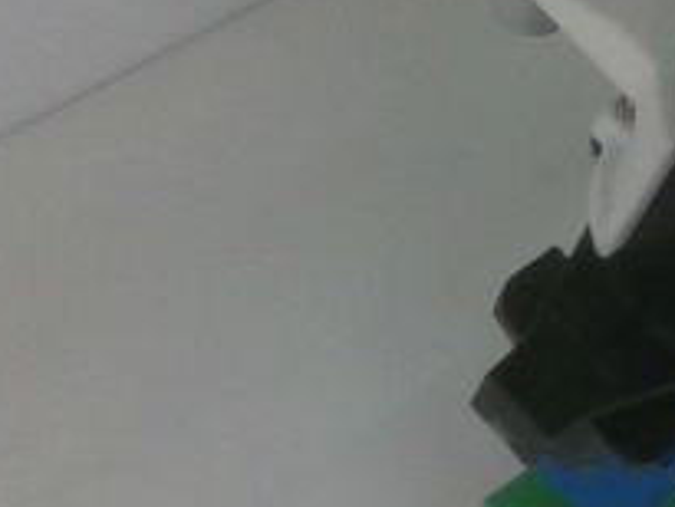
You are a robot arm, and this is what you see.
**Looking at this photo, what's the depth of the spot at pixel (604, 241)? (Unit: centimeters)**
The camera is 31.8 cm from the spot at pixel (604, 241).

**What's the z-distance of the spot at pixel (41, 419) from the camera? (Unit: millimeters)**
The depth is 620 mm.

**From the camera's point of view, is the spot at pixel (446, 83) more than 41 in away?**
nope

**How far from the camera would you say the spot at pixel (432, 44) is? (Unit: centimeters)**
74.5 cm or so.

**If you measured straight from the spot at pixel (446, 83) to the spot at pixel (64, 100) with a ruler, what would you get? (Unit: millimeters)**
~174 mm

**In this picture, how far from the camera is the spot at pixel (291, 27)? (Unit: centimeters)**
Roughly 76.2 cm from the viewpoint.

